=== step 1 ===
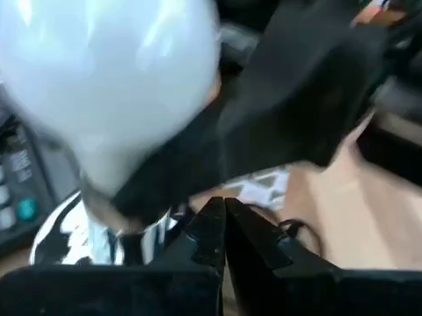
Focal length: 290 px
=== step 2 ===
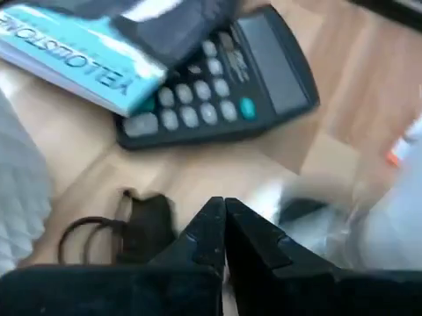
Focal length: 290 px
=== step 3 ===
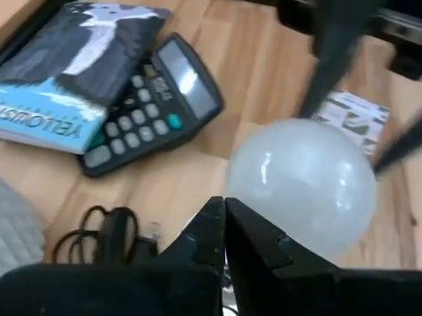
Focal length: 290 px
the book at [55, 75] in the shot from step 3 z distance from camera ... 279 millimetres
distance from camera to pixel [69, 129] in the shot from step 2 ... 197 millimetres
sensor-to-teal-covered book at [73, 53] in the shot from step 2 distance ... 196 millimetres
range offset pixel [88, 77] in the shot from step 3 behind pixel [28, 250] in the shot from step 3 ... 88 millimetres
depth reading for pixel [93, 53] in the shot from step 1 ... 60 millimetres
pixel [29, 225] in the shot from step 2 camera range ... 137 millimetres
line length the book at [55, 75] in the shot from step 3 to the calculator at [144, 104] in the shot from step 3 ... 102 millimetres
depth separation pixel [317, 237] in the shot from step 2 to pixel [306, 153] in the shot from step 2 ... 36 millimetres
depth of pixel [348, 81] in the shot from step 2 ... 287 millimetres
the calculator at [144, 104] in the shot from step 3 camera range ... 269 millimetres
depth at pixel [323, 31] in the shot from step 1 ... 76 millimetres
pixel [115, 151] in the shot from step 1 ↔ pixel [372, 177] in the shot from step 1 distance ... 290 millimetres
